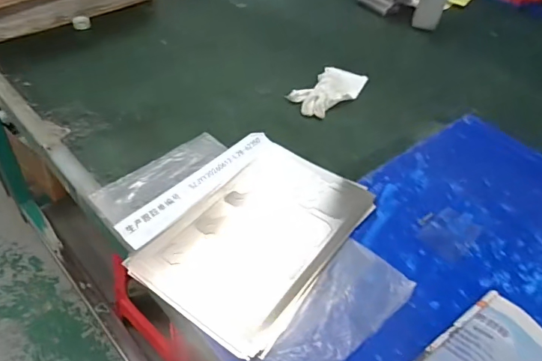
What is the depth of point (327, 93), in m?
0.778
